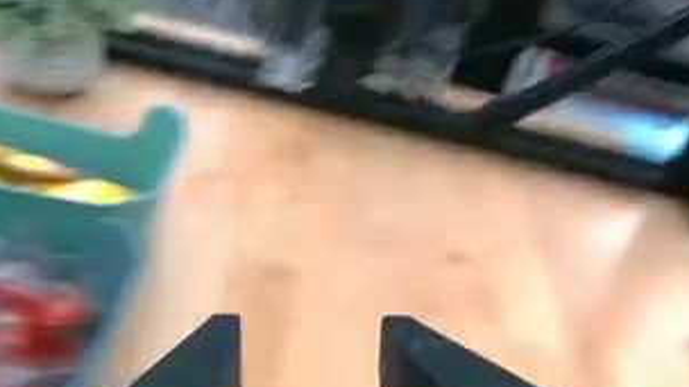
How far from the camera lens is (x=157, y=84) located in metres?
0.692

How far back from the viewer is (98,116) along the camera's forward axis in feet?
1.984

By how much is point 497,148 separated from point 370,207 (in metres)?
0.220

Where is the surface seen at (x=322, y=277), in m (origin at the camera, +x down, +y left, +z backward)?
(0.056, 0.016, -0.489)

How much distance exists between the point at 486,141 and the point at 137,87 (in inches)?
13.63

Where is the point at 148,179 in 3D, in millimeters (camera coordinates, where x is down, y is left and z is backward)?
(-9, 130, -476)

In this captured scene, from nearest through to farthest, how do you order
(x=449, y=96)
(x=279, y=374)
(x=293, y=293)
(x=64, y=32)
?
(x=279, y=374) → (x=293, y=293) → (x=64, y=32) → (x=449, y=96)

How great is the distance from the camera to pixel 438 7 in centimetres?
41.0

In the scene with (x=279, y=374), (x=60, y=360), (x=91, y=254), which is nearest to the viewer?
(x=60, y=360)

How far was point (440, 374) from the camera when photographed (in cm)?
8.4

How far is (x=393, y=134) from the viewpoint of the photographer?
0.729 meters

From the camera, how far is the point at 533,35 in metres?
1.141

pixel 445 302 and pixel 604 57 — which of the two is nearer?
pixel 445 302

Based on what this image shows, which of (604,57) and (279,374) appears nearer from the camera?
(279,374)

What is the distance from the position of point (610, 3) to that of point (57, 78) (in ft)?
2.703

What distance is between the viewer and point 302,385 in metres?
0.393

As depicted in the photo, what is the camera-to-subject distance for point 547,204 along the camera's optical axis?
68.1 centimetres

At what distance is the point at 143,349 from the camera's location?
380mm

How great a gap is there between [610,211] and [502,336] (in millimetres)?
274

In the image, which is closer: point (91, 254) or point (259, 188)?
point (91, 254)

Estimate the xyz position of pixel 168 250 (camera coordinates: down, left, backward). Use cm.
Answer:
(3.7, 11.4, -46.6)

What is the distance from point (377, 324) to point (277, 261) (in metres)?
0.080

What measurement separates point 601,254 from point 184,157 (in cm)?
34.7
